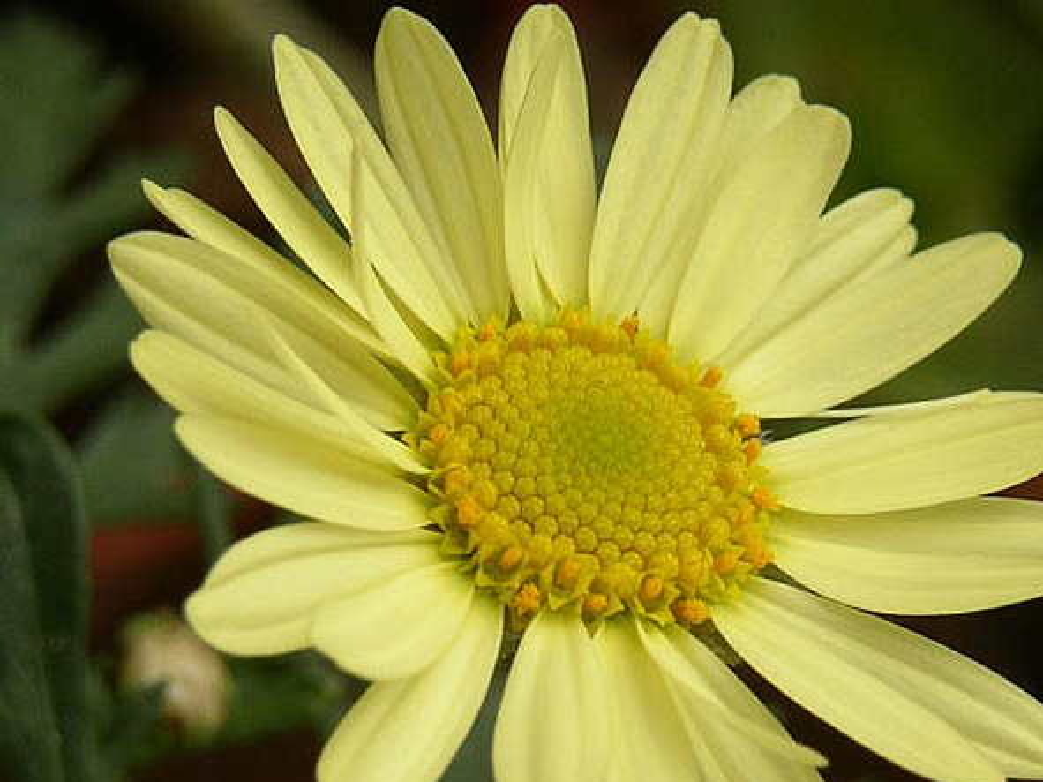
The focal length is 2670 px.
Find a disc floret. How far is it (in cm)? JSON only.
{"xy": [592, 470], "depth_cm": 13.1}
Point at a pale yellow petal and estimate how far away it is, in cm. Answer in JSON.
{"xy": [941, 555], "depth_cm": 12.7}
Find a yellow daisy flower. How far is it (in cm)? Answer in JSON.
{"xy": [606, 443], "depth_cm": 13.2}
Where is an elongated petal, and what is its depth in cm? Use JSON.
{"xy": [897, 689], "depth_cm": 12.3}
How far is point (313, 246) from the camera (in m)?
0.123
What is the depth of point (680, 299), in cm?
13.6
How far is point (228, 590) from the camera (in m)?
0.111
